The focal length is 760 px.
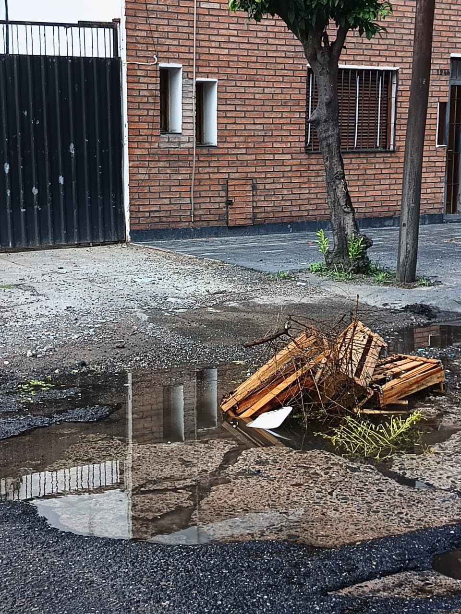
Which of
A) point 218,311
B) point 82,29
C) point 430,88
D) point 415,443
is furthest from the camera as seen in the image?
point 430,88

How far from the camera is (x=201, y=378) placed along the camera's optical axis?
5488 millimetres

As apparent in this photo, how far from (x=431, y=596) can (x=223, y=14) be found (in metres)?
10.4

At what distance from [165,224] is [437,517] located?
8.83 m

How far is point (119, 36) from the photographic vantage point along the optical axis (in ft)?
35.9

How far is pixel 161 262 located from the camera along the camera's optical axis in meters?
9.78

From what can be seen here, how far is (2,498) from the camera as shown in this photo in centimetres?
355

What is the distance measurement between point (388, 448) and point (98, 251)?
7.28 meters

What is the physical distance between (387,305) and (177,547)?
15.8 ft

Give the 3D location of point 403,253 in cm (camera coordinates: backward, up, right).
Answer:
(-824, 57, 187)

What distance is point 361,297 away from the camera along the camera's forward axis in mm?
7797

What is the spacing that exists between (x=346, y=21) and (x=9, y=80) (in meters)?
4.69

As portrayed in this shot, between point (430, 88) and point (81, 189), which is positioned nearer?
point (81, 189)

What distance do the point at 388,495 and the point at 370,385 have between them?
130cm

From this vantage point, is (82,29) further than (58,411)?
Yes

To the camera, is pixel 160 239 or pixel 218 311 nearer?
pixel 218 311

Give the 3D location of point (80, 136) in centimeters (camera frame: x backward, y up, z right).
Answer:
(-1084, 242, -212)

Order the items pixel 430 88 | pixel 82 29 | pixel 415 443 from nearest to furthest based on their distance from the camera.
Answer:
pixel 415 443
pixel 82 29
pixel 430 88

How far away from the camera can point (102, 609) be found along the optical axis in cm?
265

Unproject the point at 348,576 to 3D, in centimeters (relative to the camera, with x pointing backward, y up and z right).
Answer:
(-287, -102, 44)

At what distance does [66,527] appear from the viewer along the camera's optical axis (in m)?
3.27

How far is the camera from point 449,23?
13.7m

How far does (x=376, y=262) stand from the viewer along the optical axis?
9.62 meters
